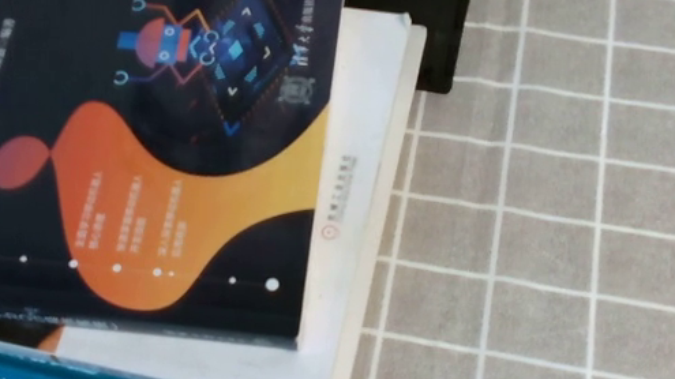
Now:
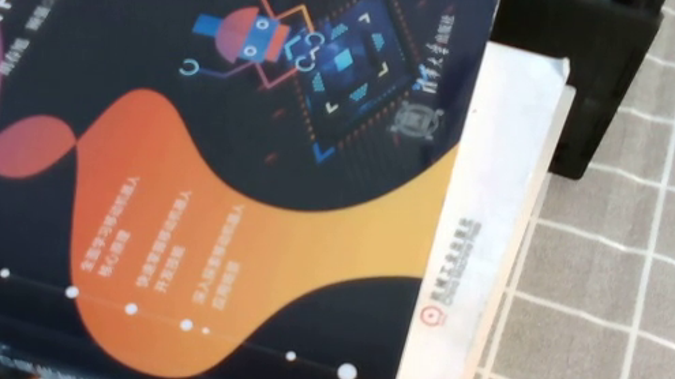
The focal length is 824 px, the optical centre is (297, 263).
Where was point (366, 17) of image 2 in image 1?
[247, 10]
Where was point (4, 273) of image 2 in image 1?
[23, 259]
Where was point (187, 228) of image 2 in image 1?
[144, 203]
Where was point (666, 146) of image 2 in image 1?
[515, 51]
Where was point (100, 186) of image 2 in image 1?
[75, 183]
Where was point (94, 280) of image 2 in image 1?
[87, 252]
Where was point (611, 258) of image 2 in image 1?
[479, 153]
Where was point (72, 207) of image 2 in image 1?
[59, 203]
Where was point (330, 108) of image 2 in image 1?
[232, 91]
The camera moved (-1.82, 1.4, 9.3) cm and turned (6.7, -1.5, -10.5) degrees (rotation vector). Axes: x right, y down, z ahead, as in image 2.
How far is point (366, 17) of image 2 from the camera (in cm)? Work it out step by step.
Match in image 1: (247, 10)
Lens distortion: small
Corrected for the turn = (247, 10) rotated by (-6.7, 1.5, 10.5) degrees = (307, 109)
Parallax in y = 109 − 17 = 92 px
Pixels from centre = 109 − 263 = -154 px
Depth = (focal length × move down − pixels from centre × move ahead) / parallax = (824 × 1.4 − (-154) × 9.3) / 92 = (1153.6 − (-1432.2)) / 92 = 2585.8 / 92 = 28.1 cm
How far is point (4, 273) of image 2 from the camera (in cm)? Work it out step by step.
Match in image 1: (23, 259)
Lens distortion: small
Corrected for the turn = (23, 259) rotated by (-6.7, 1.5, 10.5) degrees = (42, 307)
Parallax in x = 42 − 4 = 38 px
Pixels from centre = 42 − 297 = -255 px
Depth = (focal length × move right − pixels from centre × move ahead) / parallax = (824 × (-1.82) − (-255) × 9.3) / 38 = (-1499.68 − (-2371.5)) / 38 = 871.82 / 38 = 22.9 cm
